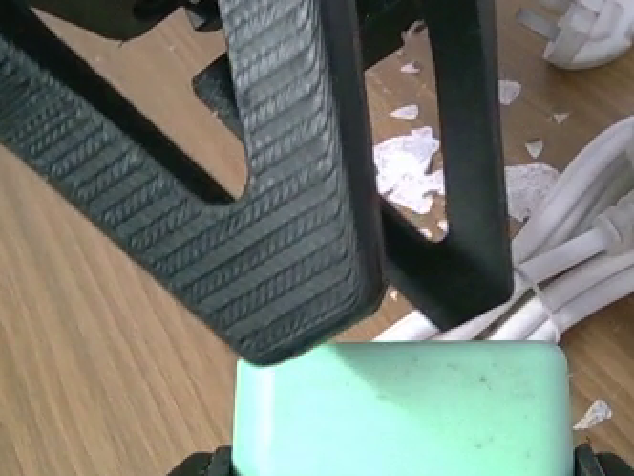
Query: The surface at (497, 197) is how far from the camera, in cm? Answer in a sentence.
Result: The distance from the camera to the surface at (497, 197) is 12.9 centimetres.
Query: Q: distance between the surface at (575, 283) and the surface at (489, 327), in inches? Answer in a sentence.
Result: Going straight from the surface at (575, 283) to the surface at (489, 327) covers 1.1 inches.
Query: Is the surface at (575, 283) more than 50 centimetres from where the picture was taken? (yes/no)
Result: No.
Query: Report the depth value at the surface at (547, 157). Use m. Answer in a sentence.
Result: From the lens, the surface at (547, 157) is about 0.273 metres away.
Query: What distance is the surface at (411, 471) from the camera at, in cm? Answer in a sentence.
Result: The surface at (411, 471) is at a depth of 8.5 centimetres.
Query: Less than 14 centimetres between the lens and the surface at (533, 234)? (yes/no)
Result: No.
